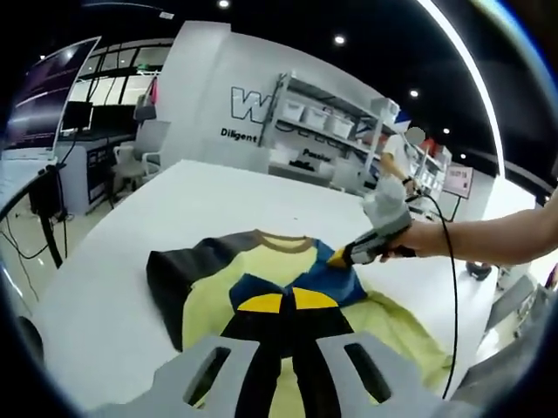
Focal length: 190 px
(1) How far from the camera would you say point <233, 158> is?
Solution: 110.2 cm.
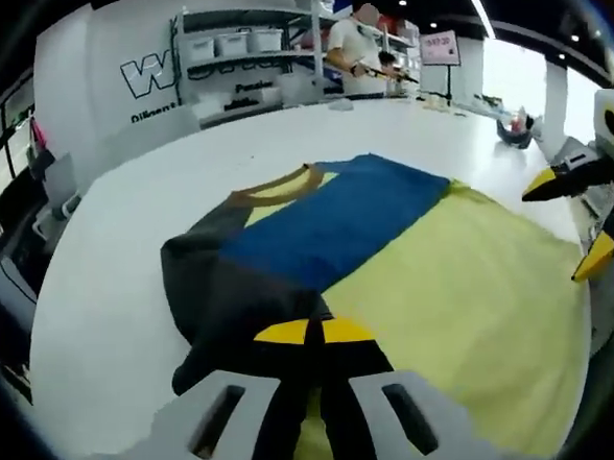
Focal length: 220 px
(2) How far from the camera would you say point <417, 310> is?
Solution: 13.2 cm.
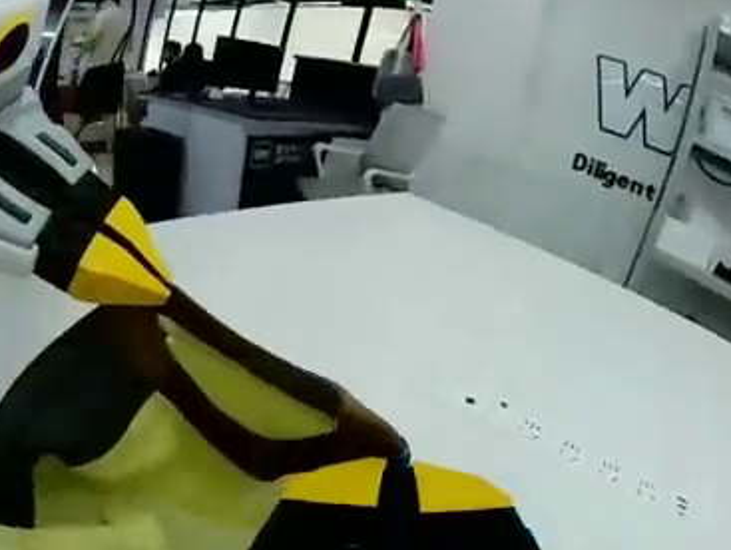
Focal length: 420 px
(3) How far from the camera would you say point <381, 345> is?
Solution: 40.9 cm.
